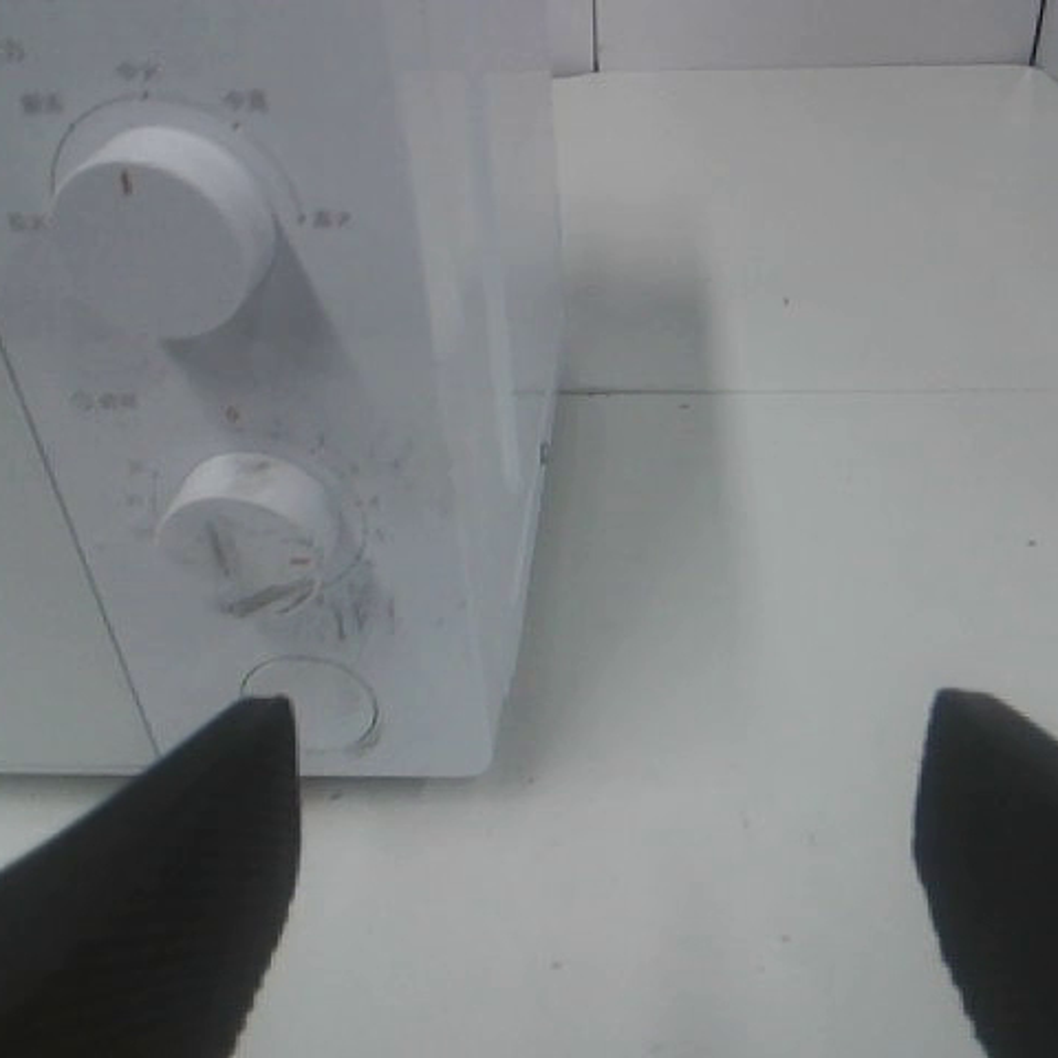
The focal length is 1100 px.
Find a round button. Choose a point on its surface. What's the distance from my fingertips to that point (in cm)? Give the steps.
Where the fingertips would meet: at (606, 772), depth: about 12.0 cm
Round button: at (162, 221), depth: about 20.3 cm
Ahead = object depth - fingertip depth = 20.3 - 12.0 = 8.3 cm
Right of the fingertips: about -8.1 cm
Down from the fingertips: about -8.0 cm
Distance = sqrt(ahead^2 + right^2 + down^2) = sqrt(8.3^2 + (-8.1)^2 + (-8.0)^2) = 14.1 cm
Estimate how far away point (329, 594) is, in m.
0.274
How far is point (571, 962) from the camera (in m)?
0.285
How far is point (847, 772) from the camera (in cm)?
33.7
